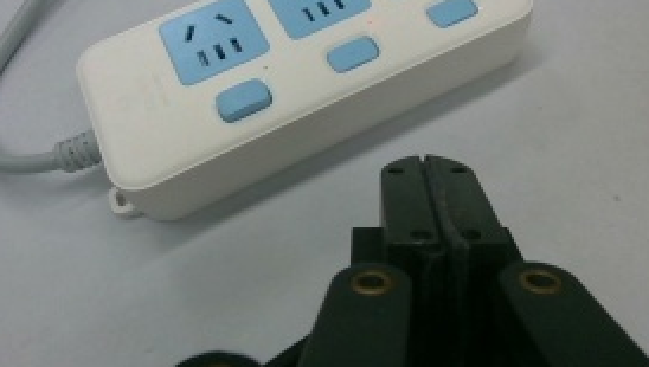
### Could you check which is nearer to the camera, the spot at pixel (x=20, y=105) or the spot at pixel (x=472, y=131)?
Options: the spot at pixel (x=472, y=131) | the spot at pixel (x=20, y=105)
the spot at pixel (x=472, y=131)

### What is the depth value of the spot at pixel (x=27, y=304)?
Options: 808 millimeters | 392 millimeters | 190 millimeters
190 millimeters

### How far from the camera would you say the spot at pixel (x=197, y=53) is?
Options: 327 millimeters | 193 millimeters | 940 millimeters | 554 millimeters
193 millimeters

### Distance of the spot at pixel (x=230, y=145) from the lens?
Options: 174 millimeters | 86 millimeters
174 millimeters

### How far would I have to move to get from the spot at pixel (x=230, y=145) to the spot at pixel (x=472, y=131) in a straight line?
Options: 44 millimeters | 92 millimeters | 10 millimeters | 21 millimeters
92 millimeters

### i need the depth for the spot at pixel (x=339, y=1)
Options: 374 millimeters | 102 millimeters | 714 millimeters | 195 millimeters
195 millimeters

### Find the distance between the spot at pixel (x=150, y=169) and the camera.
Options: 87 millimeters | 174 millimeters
174 millimeters

